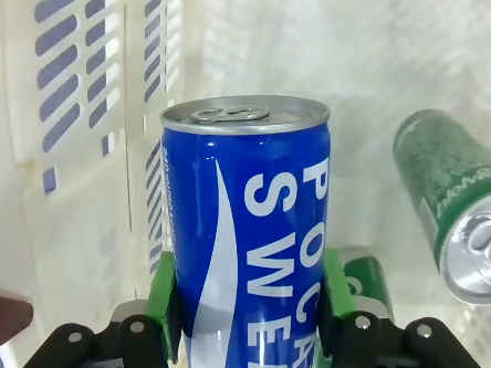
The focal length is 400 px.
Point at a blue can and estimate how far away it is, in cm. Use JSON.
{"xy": [247, 157], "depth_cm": 10.0}
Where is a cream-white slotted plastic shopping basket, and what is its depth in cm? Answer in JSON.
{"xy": [104, 6], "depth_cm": 15.2}
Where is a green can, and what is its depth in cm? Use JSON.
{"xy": [488, 224], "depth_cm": 12.3}
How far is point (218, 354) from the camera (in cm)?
11.7
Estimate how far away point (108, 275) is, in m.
0.187
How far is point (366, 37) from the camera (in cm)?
23.1
